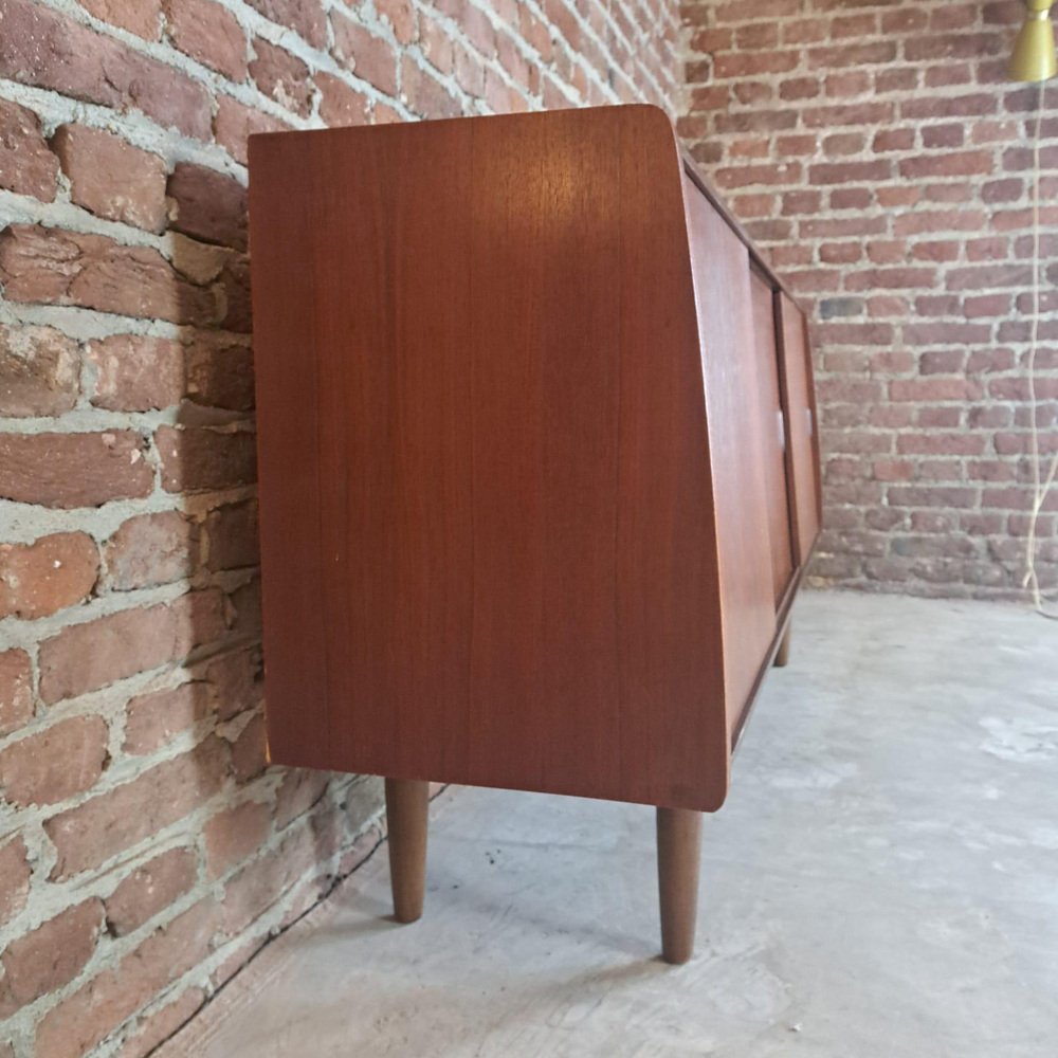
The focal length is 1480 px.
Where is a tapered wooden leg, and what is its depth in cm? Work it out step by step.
Position in the image: (678, 880)
Endpoints: (677, 962), (679, 808)
Size in pixels = √((679 - 677)² + (962 - 808)²) = 154 px
Actual size ≈ 15.6 cm
Depth = focal length × actual size / size in pixels = 1480 × 15.6 / 154 = 149.9 cm
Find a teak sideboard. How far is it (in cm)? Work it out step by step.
Position in the image: (523, 468)
Endpoints: (472, 119), (669, 956)
Size in pixels = √((669 - 472)² + (956 - 119)²) = 860 px
Actual size ≈ 82.9 cm
Depth = focal length × actual size / size in pixels = 1480 × 82.9 / 860 = 142.7 cm
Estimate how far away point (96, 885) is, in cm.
132.5
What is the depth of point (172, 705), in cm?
140.7
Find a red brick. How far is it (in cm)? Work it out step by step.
Position in the image: (125, 643)
Endpoints: (40, 675), (218, 609)
Size in pixels = √((218 - 40)² + (675 - 609)²) = 190 px
Actual size ≈ 17.3 cm
Depth = focal length × actual size / size in pixels = 1480 × 17.3 / 190 = 134.8 cm
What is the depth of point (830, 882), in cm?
168.8
